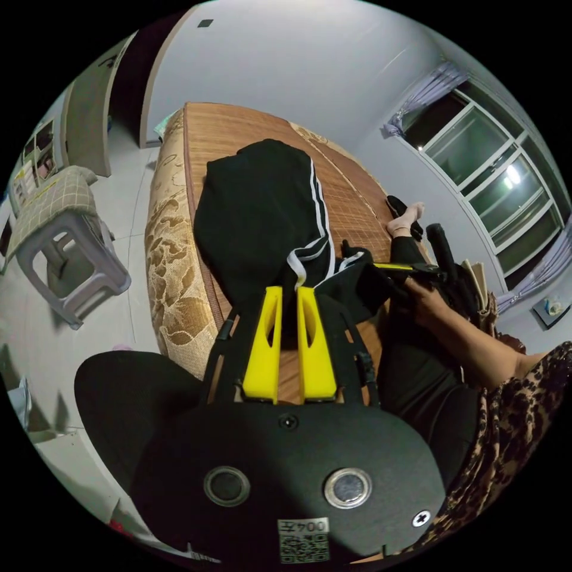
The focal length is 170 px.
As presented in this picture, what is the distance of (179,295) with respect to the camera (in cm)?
25.3

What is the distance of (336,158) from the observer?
1.105 metres

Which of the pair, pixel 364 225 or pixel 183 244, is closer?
pixel 183 244

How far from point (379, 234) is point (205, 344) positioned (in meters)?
0.870

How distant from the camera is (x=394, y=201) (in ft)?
3.763

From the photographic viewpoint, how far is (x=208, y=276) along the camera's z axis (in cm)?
27.9

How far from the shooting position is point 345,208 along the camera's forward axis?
26.94 inches

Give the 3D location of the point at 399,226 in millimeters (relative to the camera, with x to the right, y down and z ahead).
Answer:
(637, -368, 800)

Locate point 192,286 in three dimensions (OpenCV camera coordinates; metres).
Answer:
(-0.166, -0.007, 0.263)

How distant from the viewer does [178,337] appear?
0.237 meters

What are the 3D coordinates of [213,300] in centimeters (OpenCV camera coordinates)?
(-12.8, 1.5, 26.8)

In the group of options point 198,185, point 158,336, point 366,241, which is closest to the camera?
point 158,336

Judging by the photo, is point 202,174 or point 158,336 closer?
point 158,336

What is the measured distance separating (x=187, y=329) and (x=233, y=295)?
0.097 metres

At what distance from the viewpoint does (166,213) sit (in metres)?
0.300

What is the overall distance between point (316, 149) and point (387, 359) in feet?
4.425

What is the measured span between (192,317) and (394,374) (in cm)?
47.9

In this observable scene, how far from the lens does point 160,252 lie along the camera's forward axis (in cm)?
27.5

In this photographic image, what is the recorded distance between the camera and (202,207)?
31.3cm

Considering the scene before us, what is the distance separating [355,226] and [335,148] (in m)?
1.407

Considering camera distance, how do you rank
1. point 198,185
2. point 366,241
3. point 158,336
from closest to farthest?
1. point 158,336
2. point 198,185
3. point 366,241

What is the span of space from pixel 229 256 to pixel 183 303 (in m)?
0.113

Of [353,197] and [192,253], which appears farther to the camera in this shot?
[353,197]
